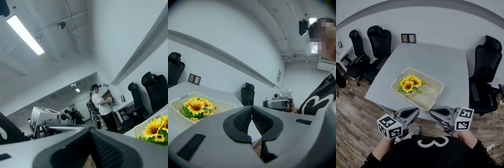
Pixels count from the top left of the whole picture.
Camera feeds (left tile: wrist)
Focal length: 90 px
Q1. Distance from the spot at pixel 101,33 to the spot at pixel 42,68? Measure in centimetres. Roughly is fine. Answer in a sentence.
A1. The spot at pixel 101,33 lies at a distance from the spot at pixel 42,68 of about 233 centimetres.

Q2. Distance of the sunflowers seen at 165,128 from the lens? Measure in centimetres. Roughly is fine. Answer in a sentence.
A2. The sunflowers seen at 165,128 is at a depth of 20 centimetres.

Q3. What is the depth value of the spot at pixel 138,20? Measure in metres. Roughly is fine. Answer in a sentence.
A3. The z-distance from the camera to the spot at pixel 138,20 is 0.71 metres.

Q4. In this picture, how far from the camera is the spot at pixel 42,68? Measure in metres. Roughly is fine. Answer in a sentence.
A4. In camera coordinates, the spot at pixel 42,68 has a depth of 3.04 metres.

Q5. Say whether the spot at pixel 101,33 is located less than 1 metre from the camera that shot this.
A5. No

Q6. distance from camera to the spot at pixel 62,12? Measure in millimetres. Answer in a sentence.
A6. The spot at pixel 62,12 appears at a camera distance of 1615 millimetres.

